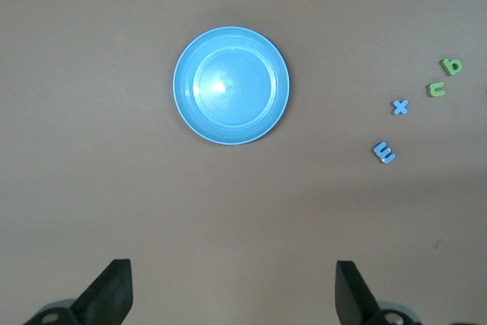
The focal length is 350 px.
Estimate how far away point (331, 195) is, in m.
0.629
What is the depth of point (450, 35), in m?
0.594
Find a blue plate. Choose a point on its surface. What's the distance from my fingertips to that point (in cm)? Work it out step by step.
Where the fingertips would meet: at (233, 280), depth ≈ 16.4 cm
Blue plate: at (231, 83), depth ≈ 60.7 cm
Ahead = object depth - fingertip depth = 60.7 - 16.4 = 44.3 cm
Right of the fingertips ≈ -3.1 cm
Down from the fingertips ≈ -17.8 cm
Distance = sqrt(ahead^2 + right^2 + down^2) = sqrt(44.3^2 + (-3.1)^2 + (-17.8)^2) = 47.8 cm
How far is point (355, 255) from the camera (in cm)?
64.0
